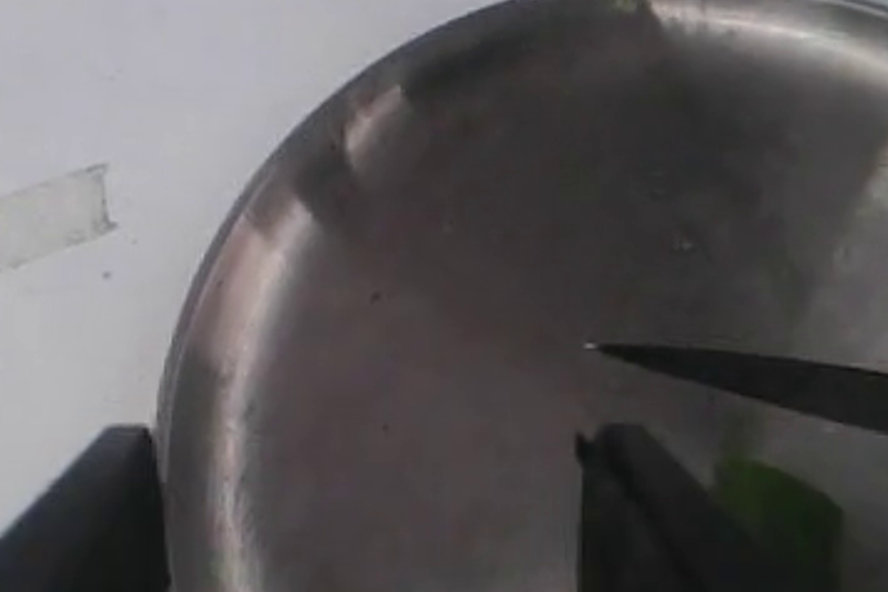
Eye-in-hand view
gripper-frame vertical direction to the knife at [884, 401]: down
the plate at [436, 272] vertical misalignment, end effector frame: 5 centimeters down
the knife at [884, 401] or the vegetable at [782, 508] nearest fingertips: the vegetable
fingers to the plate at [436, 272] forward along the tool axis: 17 centimeters
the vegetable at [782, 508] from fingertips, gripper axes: 9 centimeters right / 8 centimeters down / 12 centimeters forward
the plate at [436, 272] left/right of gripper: right
